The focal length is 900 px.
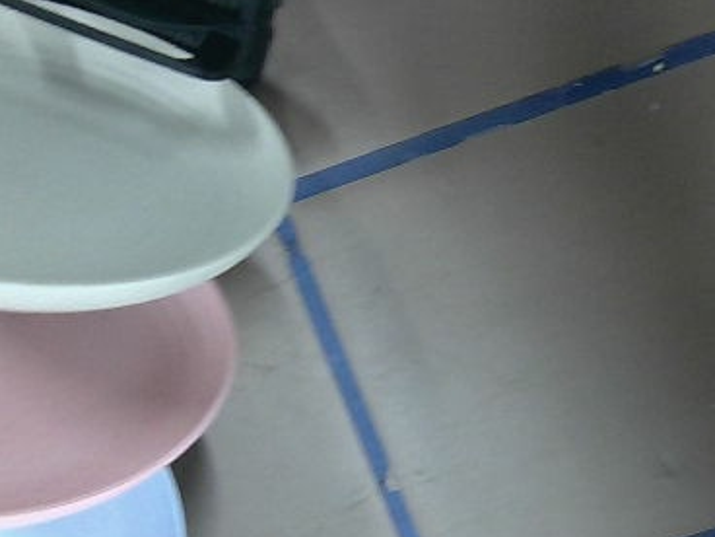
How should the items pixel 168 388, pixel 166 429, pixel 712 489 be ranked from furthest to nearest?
pixel 712 489, pixel 168 388, pixel 166 429

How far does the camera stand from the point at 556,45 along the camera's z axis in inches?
16.53

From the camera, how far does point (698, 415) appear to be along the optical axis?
0.444 meters

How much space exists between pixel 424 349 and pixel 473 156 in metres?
0.097

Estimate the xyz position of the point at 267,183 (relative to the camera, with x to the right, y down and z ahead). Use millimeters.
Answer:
(-36, -33, 367)

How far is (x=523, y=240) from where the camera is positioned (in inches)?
17.14

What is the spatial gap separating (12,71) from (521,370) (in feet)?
0.889

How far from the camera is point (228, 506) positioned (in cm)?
47.0

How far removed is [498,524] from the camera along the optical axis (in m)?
0.460

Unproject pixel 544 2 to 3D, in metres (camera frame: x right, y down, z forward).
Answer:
(0.086, -0.121, 0.417)

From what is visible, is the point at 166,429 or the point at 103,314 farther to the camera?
the point at 103,314

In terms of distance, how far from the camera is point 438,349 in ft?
1.468

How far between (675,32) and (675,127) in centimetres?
4.3

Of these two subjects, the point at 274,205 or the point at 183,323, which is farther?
the point at 183,323

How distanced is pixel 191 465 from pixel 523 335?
18.4 cm

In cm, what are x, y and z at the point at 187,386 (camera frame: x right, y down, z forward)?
(-6.9, 4.8, 37.2)

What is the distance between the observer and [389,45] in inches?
16.74

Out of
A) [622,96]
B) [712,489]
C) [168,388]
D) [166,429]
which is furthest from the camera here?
[712,489]

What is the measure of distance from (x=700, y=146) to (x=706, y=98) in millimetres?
22

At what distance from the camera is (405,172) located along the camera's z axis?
434 mm

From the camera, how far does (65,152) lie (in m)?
0.371

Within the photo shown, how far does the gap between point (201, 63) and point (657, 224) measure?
0.223 meters

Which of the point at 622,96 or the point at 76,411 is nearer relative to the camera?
the point at 76,411
